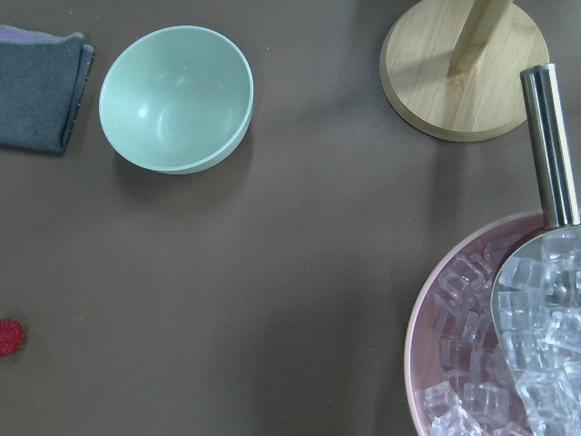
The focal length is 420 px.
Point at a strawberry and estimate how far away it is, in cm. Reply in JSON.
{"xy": [11, 329], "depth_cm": 36.6}
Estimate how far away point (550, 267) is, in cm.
26.3
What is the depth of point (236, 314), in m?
0.37
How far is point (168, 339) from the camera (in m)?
0.37
